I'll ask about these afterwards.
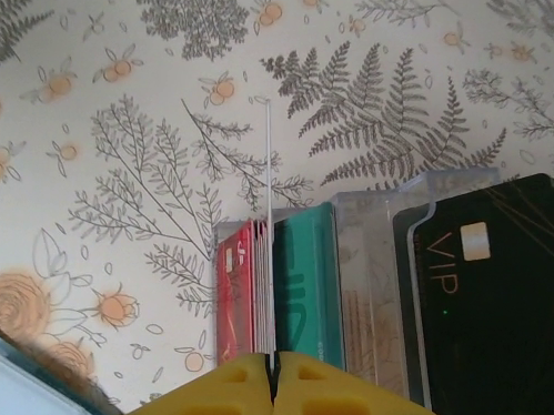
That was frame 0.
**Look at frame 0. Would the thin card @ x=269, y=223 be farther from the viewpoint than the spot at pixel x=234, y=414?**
yes

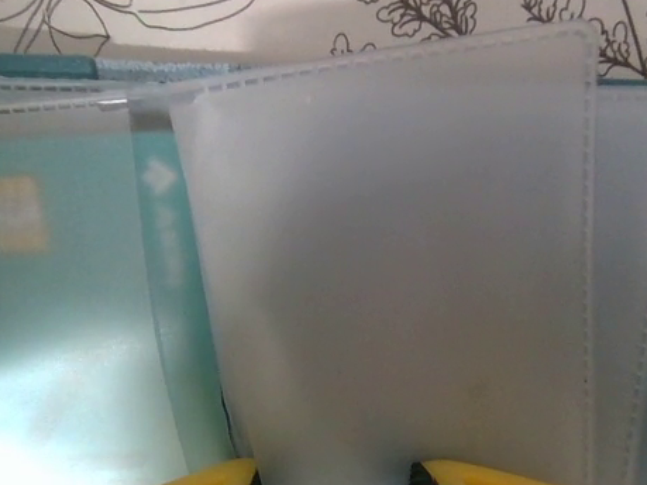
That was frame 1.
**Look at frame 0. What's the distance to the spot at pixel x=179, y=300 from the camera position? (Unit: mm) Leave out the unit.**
219

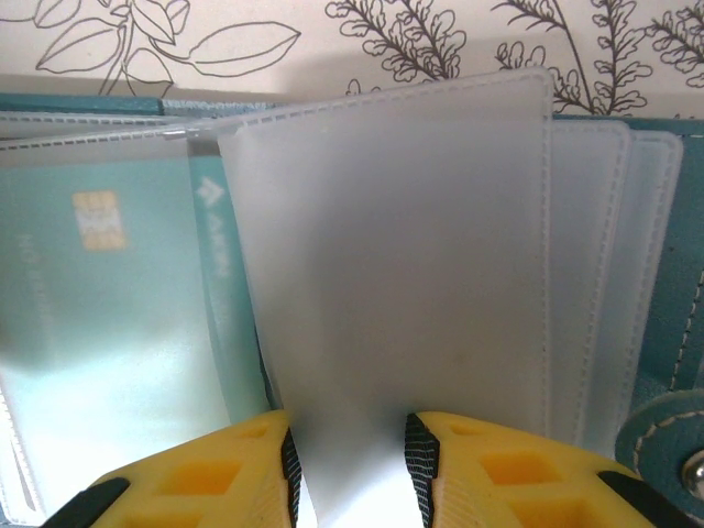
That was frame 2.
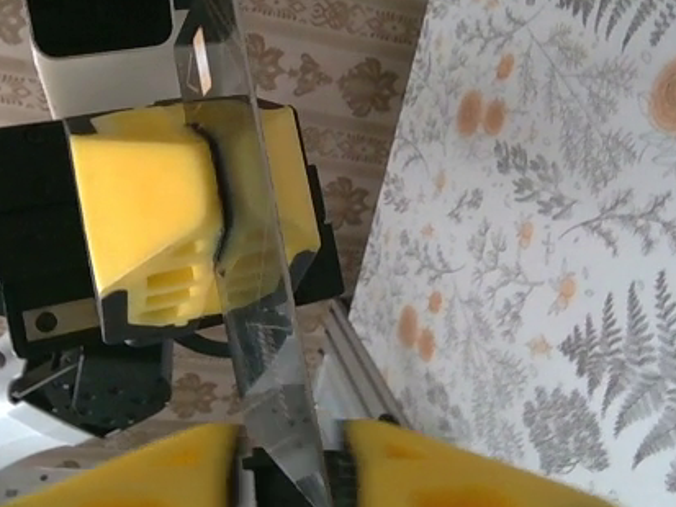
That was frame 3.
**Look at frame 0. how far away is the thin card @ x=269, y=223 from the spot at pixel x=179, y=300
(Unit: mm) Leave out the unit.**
78

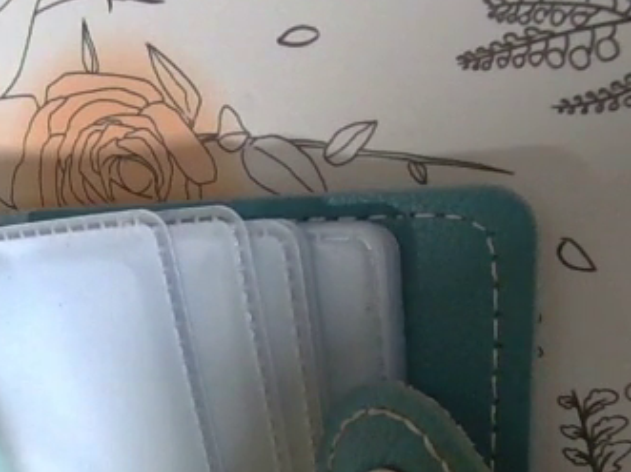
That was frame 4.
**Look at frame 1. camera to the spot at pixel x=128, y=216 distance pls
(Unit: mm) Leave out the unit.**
78

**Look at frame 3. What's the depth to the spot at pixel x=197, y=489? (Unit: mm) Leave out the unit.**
71

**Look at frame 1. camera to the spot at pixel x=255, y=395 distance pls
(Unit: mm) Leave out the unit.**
81

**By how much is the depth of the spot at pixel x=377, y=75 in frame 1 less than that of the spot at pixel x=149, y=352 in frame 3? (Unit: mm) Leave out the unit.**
215

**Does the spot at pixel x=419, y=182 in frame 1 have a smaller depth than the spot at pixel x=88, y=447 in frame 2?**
yes

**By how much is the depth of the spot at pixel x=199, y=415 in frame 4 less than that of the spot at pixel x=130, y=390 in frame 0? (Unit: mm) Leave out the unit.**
126

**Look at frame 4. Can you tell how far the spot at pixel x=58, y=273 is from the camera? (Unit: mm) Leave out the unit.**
79

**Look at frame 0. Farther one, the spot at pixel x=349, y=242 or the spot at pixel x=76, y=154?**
spot at pixel x=76, y=154

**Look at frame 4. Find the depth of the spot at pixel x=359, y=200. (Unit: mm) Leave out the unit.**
79

